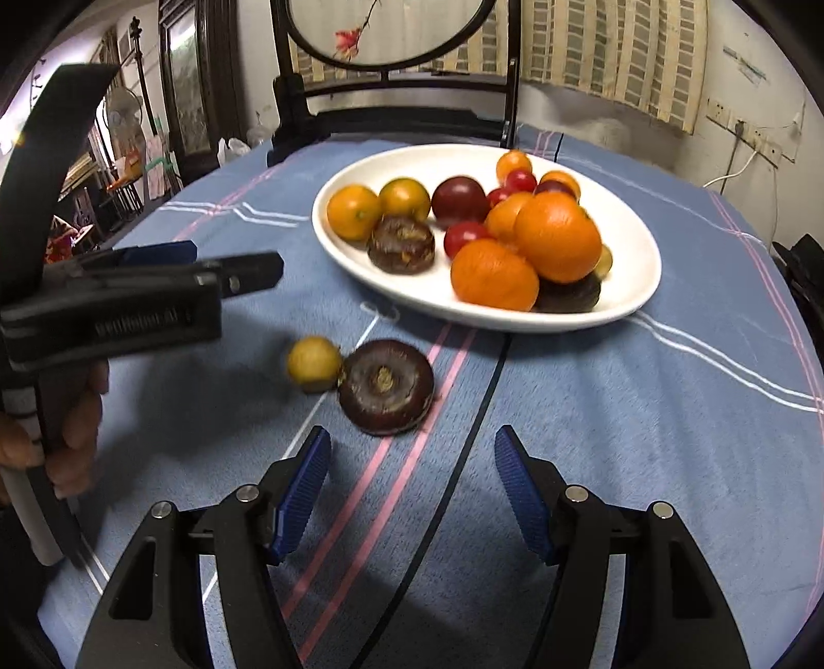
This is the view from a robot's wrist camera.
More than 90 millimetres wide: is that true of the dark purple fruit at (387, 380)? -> no
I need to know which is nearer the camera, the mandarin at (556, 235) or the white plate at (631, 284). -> the mandarin
